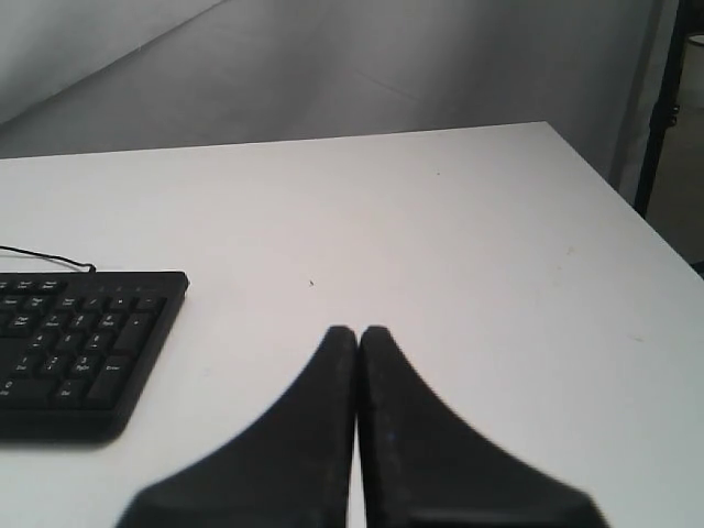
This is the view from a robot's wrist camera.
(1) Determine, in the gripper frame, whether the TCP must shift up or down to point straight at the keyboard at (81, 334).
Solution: down
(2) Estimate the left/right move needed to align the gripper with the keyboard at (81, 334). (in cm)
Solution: 17.3cm left
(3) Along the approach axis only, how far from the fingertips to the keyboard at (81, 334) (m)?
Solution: 0.212m
